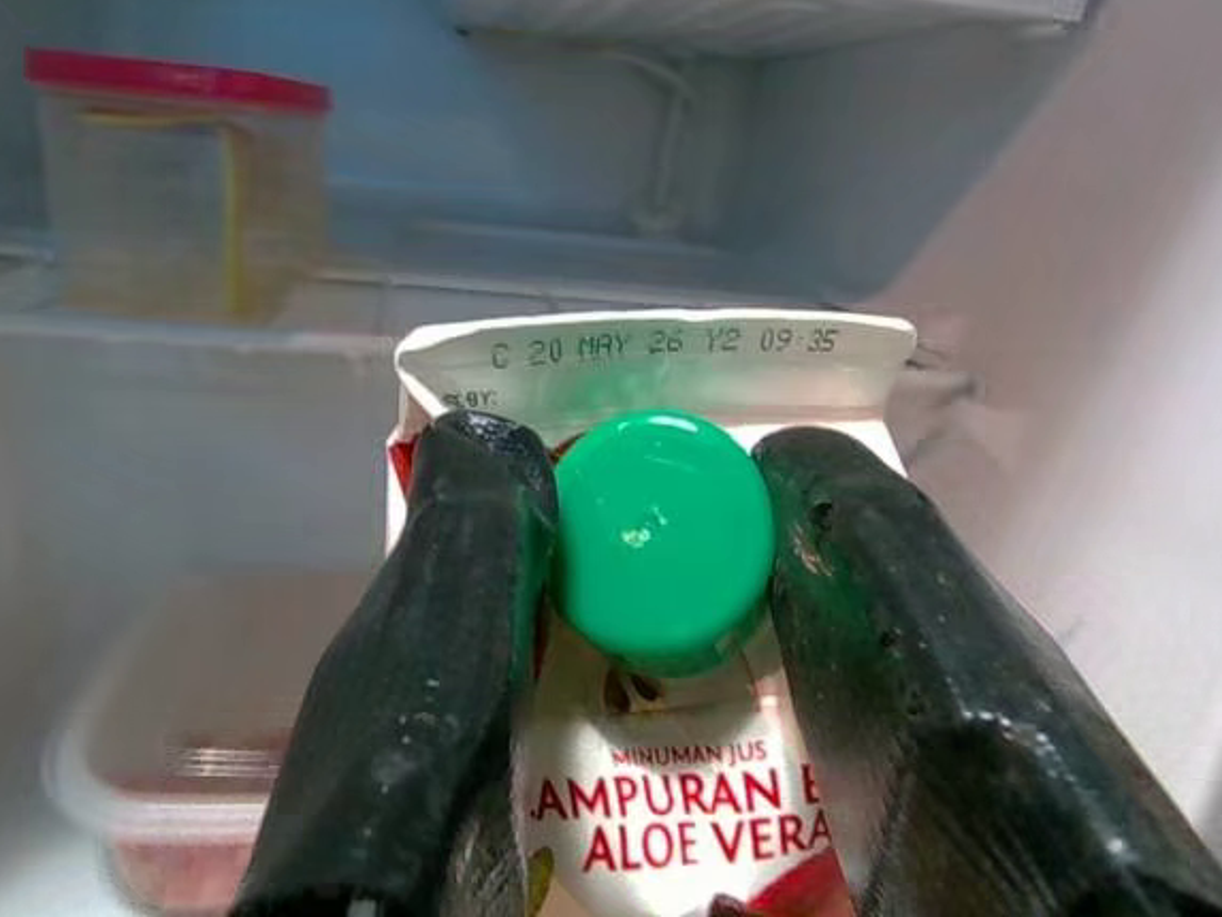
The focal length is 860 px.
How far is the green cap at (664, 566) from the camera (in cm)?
9.2
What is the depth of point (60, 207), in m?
0.218
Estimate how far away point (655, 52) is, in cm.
42.5
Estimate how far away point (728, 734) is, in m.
0.096
